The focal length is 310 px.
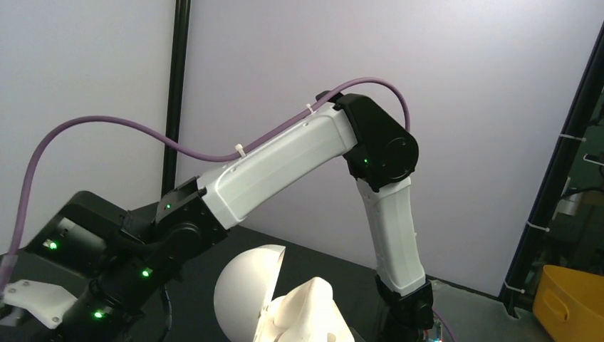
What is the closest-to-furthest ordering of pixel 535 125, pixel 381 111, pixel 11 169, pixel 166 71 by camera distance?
pixel 381 111 → pixel 11 169 → pixel 535 125 → pixel 166 71

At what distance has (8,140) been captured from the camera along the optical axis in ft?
1.900

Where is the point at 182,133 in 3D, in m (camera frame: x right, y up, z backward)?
(-0.383, 0.125, -0.970)

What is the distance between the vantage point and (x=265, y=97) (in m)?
0.861

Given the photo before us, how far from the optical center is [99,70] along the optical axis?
0.707 m

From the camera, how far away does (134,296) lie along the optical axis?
308 millimetres

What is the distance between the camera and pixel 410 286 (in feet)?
1.499

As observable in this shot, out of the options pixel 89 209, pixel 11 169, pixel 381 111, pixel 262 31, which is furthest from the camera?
pixel 262 31

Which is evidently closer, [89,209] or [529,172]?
[89,209]

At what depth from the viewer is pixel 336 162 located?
32.55 inches

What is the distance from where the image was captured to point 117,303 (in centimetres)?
30.2

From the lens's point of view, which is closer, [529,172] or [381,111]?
[381,111]

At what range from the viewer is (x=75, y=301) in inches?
12.15

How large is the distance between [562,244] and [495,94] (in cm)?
36.7

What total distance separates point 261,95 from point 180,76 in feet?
0.860

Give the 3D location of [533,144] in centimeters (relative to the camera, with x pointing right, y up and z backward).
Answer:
(51.1, 6.4, -68.4)

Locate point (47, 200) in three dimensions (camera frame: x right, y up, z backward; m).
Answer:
(-0.564, -0.059, -0.672)

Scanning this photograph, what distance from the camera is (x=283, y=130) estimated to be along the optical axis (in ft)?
1.148

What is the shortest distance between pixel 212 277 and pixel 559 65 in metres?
0.853

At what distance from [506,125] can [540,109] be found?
0.237ft

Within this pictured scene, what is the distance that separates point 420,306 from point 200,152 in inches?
29.50

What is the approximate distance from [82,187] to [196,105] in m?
0.375
